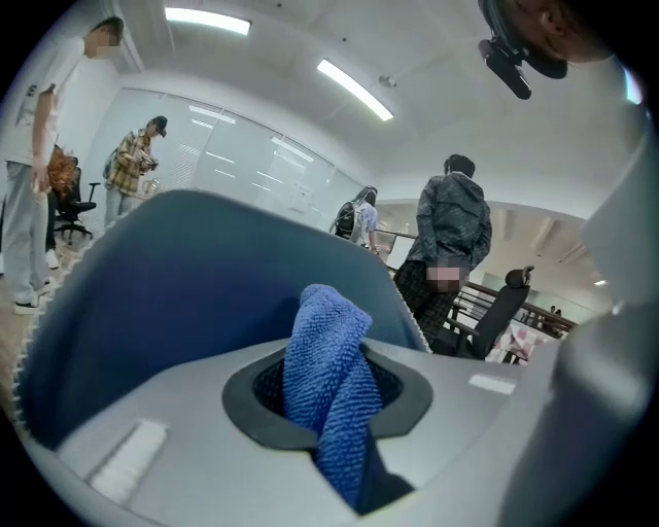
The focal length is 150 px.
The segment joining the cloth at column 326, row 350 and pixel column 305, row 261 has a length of 8 cm.
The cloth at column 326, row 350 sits 8 cm from the camera.
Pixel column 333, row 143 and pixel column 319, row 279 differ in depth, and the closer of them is pixel column 319, row 279.
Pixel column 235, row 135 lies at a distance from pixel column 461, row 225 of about 290 cm.
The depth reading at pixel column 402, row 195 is 263 cm.
